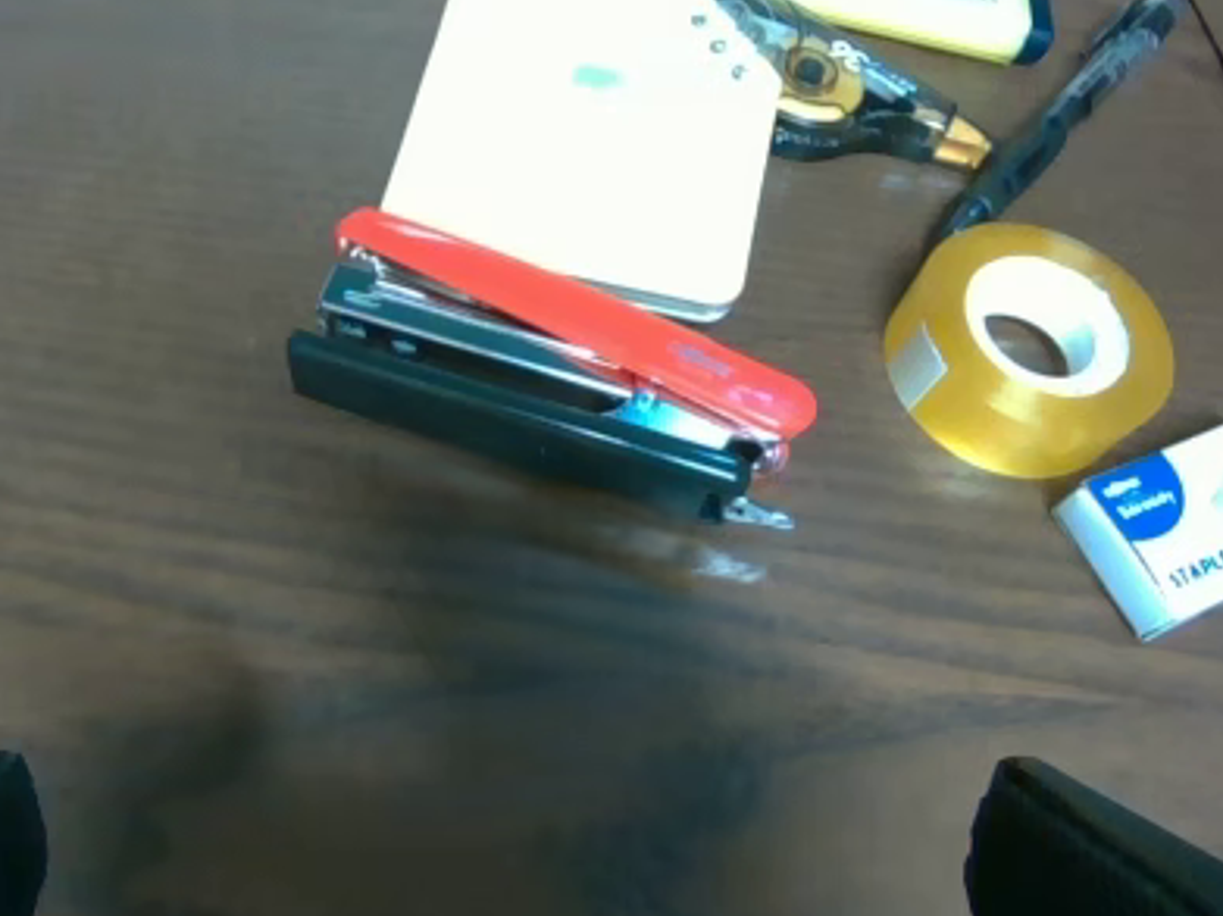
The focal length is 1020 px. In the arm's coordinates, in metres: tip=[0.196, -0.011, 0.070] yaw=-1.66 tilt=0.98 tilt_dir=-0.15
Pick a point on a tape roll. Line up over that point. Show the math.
Tape roll: at (961, 426)
Where the gripper would land: (448, 905)
Gap right in the image ≈ 0.103 m
Gap up in the image ≈ 0.093 m
Image right, in the arm's axes = (cos(yaw), sin(yaw)) = (cos(-1.66), sin(-1.66)) = (-0.089, -0.996)
Image up, in the arm's axes = (-sin(yaw), cos(yaw)) = (0.996, -0.089)
Move = gap right · image right + gap up · image up = 0.103 · (-0.089, -0.996) + 0.093 · (0.996, -0.089) = (0.083, -0.111) m
Goal = tip + move = (0.196, -0.011) + (0.083, -0.111) = (0.279, -0.122) m
Distance to move = √(0.083² + (-0.111)²) = 0.139 m
Lined up before the move (within 0.02 m)? 0.139 ≥ 0.02, so no
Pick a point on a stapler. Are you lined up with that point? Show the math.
Stapler: at (555, 373)
Where the gripper would land: (448, 905)
Gap right in the image ≈ 0.016 m
Gap up in the image ≈ 0.093 m
Image right, in the arm's axes = (cos(yaw), sin(yaw)) = (cos(-1.66), sin(-1.66)) = (-0.089, -0.996)
Image up, in the arm's axes = (-sin(yaw), cos(yaw)) = (0.996, -0.089)
Move = gap right · image right + gap up · image up = 0.016 · (-0.089, -0.996) + 0.093 · (0.996, -0.089) = (0.091, -0.024) m
Goal = tip + move = (0.196, -0.011) + (0.091, -0.024) = (0.287, -0.035) m
Distance to move = √(0.091² + (-0.024)²) = 0.094 m
Lined up (within 0.02 m)? 0.094 ≥ 0.02, so no
